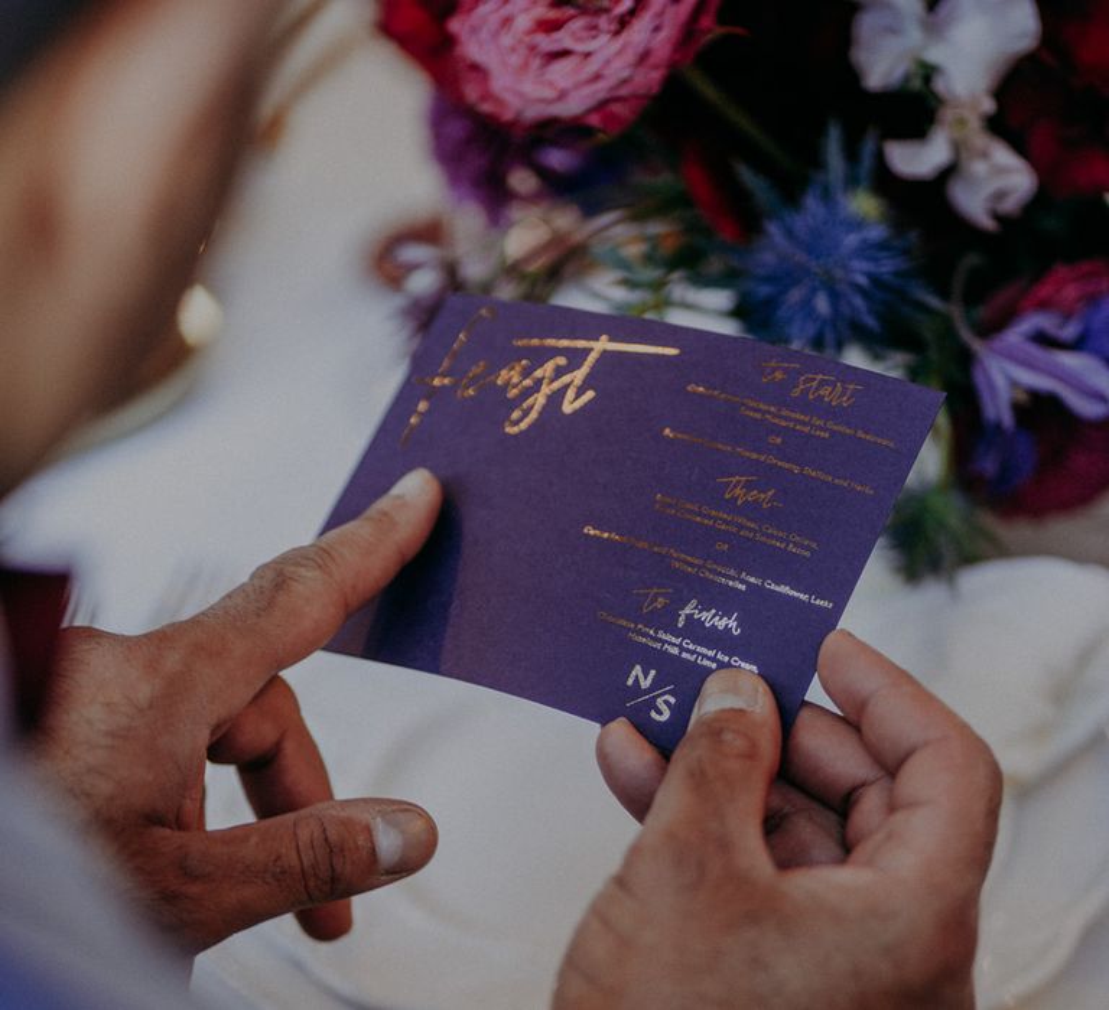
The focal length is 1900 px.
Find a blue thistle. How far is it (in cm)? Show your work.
Pixel: (829, 264)
Endpoints: (809, 348), (864, 152)
Apparent span = √((864 − 809)² + (348 − 152)²) = 204 px
Actual span ≈ 6.5 cm
Distance from the camera = focal length × actual span / apparent span = 1900 × 6.5 / 204 = 60.5 cm
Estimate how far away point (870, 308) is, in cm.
61.1
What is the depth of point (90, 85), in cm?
49.0
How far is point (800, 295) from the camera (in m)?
0.605
